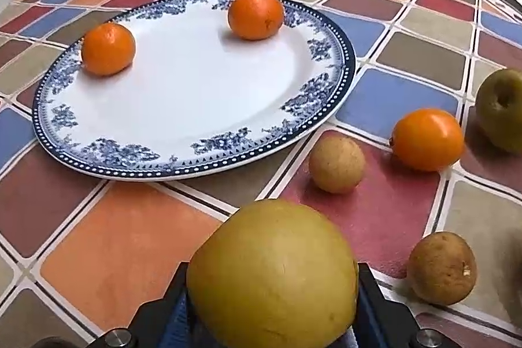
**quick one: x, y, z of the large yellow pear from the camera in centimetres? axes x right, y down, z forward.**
0.0, 2.5, 8.4

